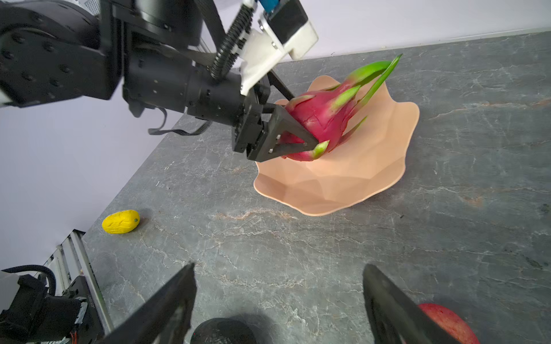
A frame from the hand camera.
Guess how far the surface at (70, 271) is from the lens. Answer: 49.3cm.
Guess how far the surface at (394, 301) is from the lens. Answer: 7.3cm.
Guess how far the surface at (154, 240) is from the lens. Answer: 42.2cm.
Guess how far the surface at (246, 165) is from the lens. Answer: 42.5cm.
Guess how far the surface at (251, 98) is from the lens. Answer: 19.9cm.
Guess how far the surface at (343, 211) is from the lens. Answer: 28.3cm.
